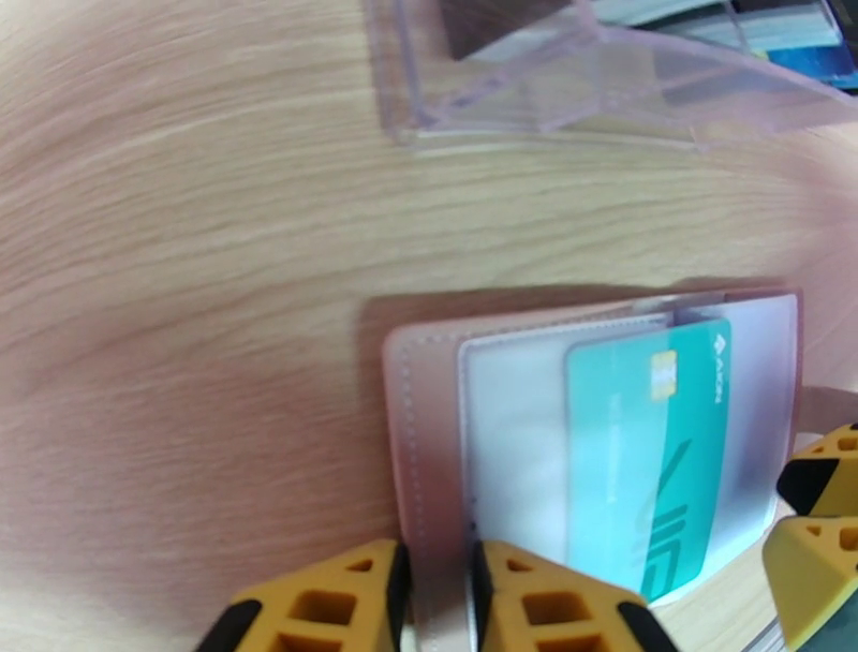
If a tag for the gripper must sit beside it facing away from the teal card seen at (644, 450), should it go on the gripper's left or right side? Left.
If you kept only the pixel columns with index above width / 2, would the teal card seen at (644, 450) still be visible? Yes.
